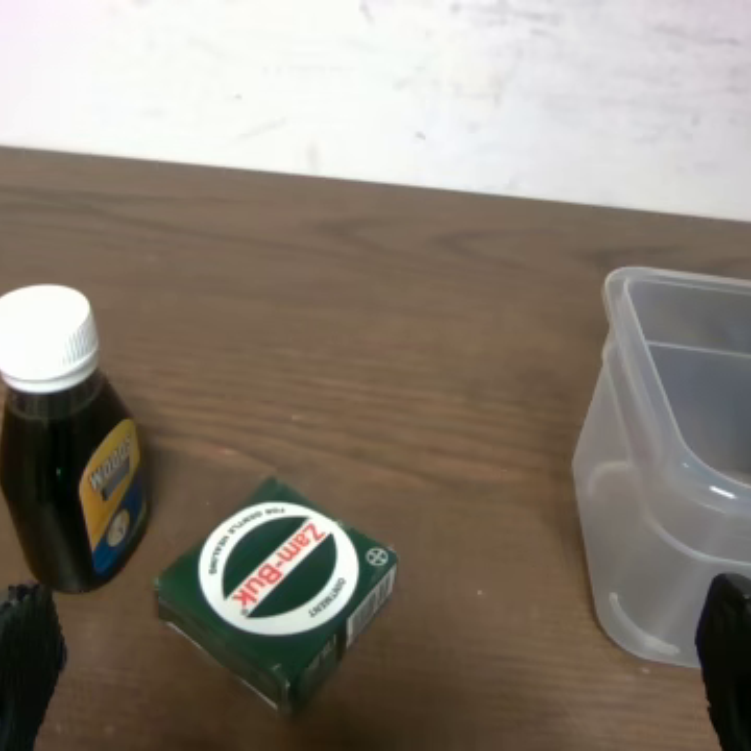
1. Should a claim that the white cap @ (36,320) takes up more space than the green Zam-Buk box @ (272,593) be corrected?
yes
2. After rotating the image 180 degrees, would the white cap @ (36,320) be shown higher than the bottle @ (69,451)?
no
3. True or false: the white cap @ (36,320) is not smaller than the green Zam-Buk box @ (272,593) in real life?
false
